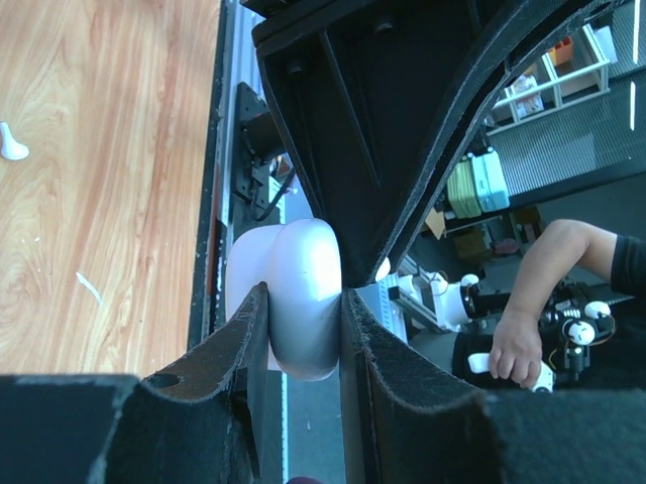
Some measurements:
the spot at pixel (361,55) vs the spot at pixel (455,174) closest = the spot at pixel (361,55)
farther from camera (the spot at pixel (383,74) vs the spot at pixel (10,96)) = the spot at pixel (10,96)
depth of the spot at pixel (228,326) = 10.7 centimeters
